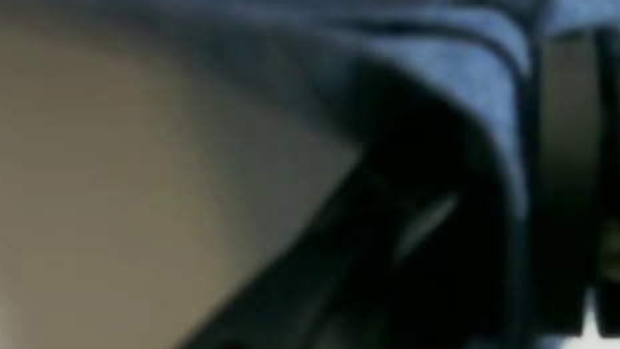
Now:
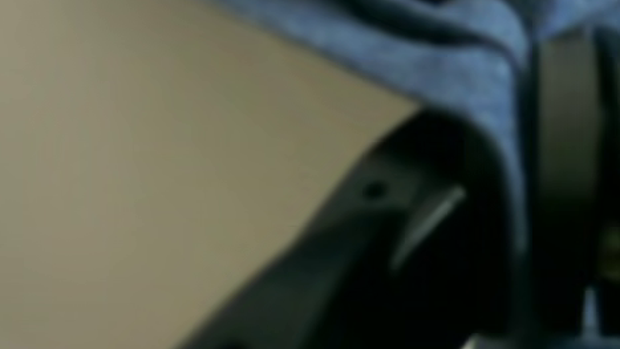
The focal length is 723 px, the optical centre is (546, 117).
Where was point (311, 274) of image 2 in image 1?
on the gripper
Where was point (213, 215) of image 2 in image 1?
out of view
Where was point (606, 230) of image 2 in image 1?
on the gripper
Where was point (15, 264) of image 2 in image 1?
out of view
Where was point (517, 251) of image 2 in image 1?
on the gripper
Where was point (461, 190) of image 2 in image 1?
on the gripper
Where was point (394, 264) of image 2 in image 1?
on the gripper
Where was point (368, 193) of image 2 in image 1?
on the gripper
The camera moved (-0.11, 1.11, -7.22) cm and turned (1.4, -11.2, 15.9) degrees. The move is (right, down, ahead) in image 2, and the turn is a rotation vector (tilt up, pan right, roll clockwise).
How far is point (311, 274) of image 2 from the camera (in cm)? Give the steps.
In image 1: it moves with the camera, so can't triangulate
Estimated depth ≈ 7.3 cm
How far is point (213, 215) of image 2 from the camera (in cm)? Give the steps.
In image 1: out of view, so can't triangulate
Estimated depth ≈ 23.6 cm
